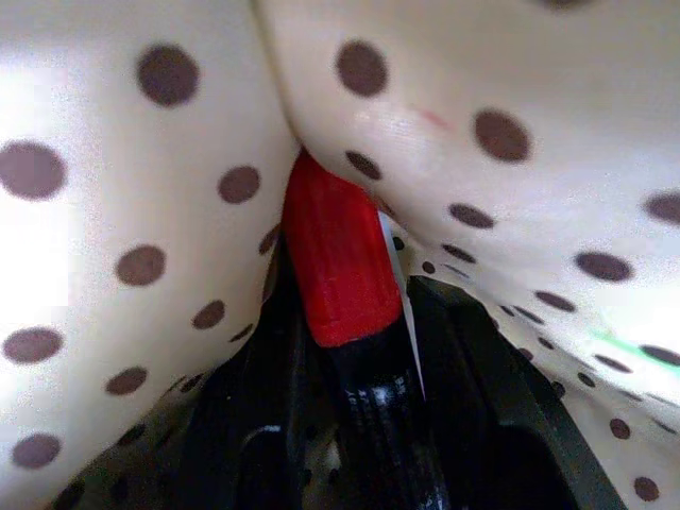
The camera's distance to the spot at pixel (x=496, y=347) comes out to 6.7 centimetres.
The camera's distance to the spot at pixel (x=83, y=196) comes out to 5.0 centimetres.
The camera's distance to the spot at pixel (x=155, y=423) comes out to 7.3 centimetres.
The camera's distance to the spot at pixel (x=282, y=78) comes out to 5.5 centimetres.
The camera's distance to the spot at pixel (x=206, y=175) comes out to 5.4 centimetres.
The camera's distance to the spot at pixel (x=187, y=346) comes out to 6.5 centimetres.
The direct distance between the spot at pixel (x=187, y=346) and the spot at pixel (x=396, y=285) works out to 3.8 centimetres.
The spot at pixel (x=396, y=285) appears at a camera distance of 7.9 centimetres.
